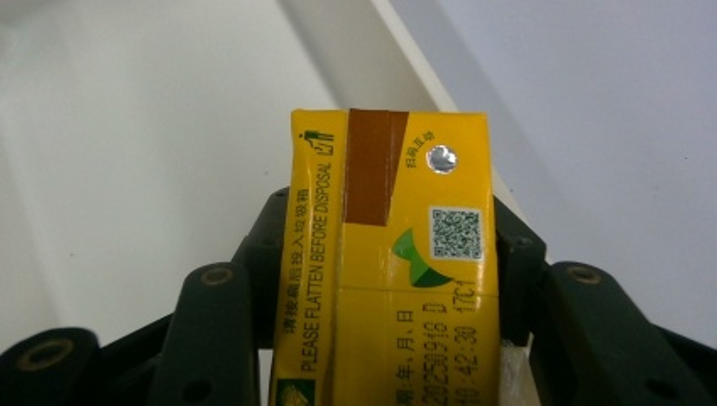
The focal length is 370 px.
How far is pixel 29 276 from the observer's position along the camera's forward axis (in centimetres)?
18.0

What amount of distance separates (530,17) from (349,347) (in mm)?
200

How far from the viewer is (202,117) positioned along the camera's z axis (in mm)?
195

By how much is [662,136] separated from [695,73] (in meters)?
0.038

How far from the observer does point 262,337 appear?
0.076 meters

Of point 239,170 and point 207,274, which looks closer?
point 207,274

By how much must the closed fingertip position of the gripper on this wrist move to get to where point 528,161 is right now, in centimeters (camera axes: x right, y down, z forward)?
(7.4, -2.7, 6.6)

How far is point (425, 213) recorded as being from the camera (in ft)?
0.245

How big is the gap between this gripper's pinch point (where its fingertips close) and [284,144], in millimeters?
95

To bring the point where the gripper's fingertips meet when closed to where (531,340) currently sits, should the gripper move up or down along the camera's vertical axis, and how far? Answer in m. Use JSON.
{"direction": "down", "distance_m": 0.022}

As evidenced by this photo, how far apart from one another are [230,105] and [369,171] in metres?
0.144

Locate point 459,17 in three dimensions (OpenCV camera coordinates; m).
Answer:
(0.055, -0.100, 0.197)

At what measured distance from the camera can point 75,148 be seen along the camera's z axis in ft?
0.648

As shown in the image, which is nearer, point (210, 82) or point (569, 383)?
point (569, 383)

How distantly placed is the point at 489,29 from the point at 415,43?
1.58 inches

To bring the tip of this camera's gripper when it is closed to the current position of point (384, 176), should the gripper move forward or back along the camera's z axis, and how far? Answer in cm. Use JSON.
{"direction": "back", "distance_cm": 3.6}

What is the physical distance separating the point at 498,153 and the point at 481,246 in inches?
4.75

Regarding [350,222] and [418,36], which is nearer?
[350,222]

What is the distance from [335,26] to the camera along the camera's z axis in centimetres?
19.9

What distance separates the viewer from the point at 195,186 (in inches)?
7.38

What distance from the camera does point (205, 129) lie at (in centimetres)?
19.3

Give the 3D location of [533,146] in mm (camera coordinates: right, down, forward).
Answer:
(86, -28, 180)

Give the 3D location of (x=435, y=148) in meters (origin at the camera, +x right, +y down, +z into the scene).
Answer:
(0.016, -0.012, 0.078)

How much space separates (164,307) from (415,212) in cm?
15.4

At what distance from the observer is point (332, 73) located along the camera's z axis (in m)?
0.192
